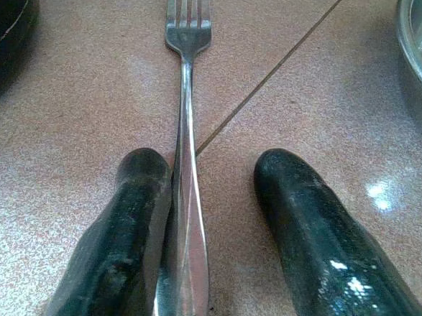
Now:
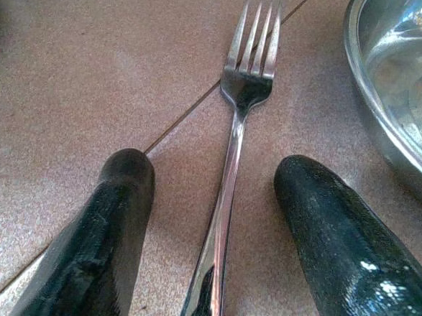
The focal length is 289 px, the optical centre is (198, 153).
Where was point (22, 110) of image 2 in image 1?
[70, 111]
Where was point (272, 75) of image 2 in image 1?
moved
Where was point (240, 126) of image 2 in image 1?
moved
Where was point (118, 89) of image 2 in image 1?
[164, 89]
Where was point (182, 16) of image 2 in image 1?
[219, 18]
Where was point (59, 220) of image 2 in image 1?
hidden
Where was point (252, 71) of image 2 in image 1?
moved
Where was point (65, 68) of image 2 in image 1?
[108, 70]
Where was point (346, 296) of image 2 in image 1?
on the gripper
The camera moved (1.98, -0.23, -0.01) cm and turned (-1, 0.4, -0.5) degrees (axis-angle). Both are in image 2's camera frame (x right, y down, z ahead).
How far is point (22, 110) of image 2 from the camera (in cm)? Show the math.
In image 1: (70, 111)
Lens distortion: small
With the camera's turn undone = (70, 111) rotated by (1, -0.4, 0.5) degrees = (68, 105)
Parallax in x = 68 - 22 = 46 px
Pixels from centre = 68 - 198 = -130 px
Depth = (focal length · move right - pixels from centre · move ahead) / parallax = (289 · 1.98 - (-130) · (-0.01)) / 46 = (572.22 - 1.3) / 46 = 570.92 / 46 = 12.4 cm
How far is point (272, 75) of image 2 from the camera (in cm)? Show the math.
In image 1: it moved, so can't triangulate
Depth by eye ≈ 13.2 cm
